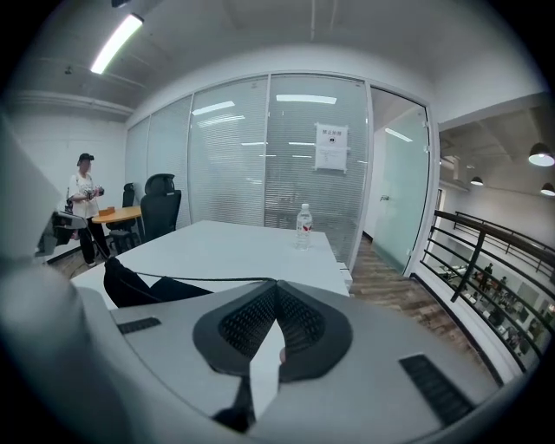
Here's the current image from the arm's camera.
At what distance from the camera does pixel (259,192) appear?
1402 millimeters
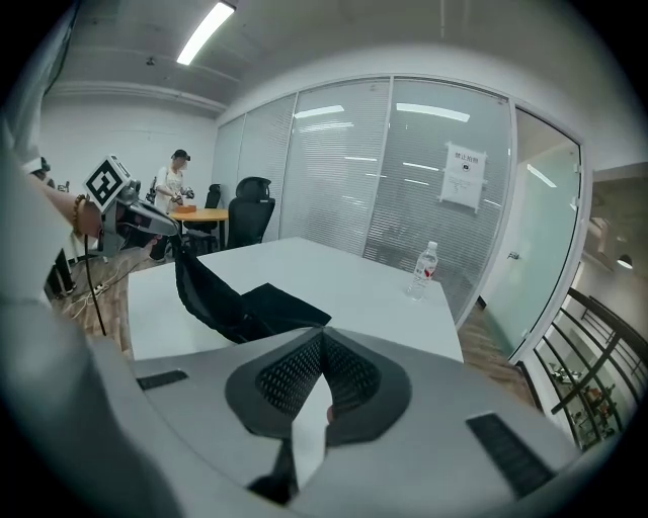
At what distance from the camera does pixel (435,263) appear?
472 millimeters
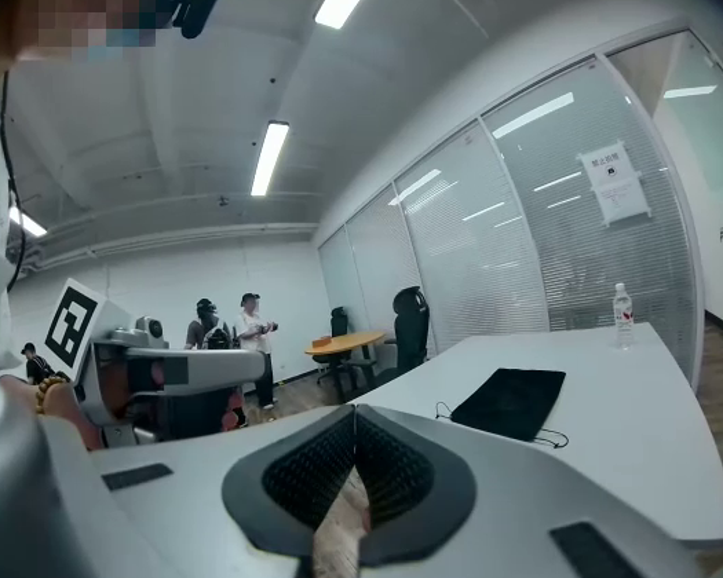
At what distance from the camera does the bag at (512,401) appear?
442 millimeters
